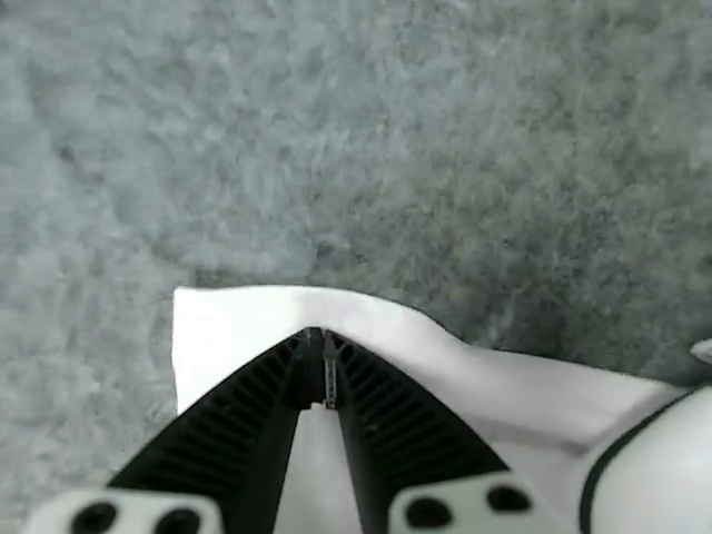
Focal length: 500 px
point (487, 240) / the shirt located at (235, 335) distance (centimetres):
6.8
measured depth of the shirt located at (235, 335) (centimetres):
13.2
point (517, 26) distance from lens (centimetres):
10.6
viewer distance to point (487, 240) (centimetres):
12.1
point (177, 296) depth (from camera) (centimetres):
12.8
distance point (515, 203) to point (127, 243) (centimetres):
9.3
